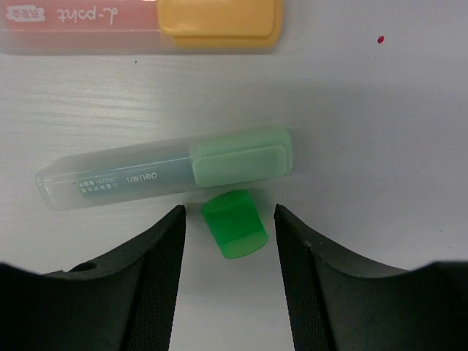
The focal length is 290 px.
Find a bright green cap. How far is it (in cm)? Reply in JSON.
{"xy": [231, 216], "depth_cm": 14.3}
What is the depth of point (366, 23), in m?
0.12
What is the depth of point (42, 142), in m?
0.13
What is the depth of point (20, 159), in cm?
13.5
